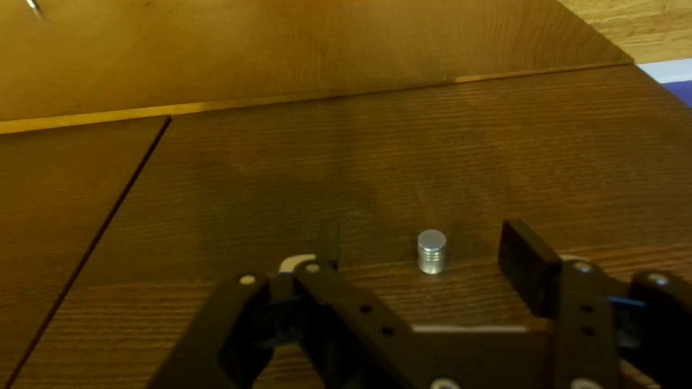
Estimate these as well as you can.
Input: I'm about to grab the small silver knob. How wide is it?
Output: Around 1.2 centimeters
Input: How long is the small silver knob?
Output: Around 2.0 centimeters
